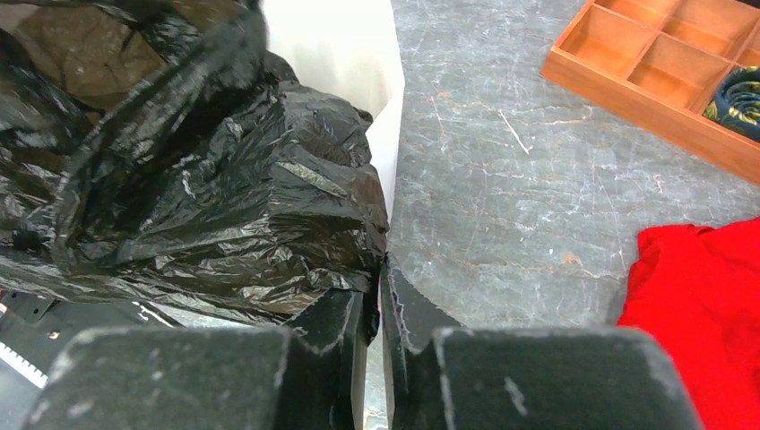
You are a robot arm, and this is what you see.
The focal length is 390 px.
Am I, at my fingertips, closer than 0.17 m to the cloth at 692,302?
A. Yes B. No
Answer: B
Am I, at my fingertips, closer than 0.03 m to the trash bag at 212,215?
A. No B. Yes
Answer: A
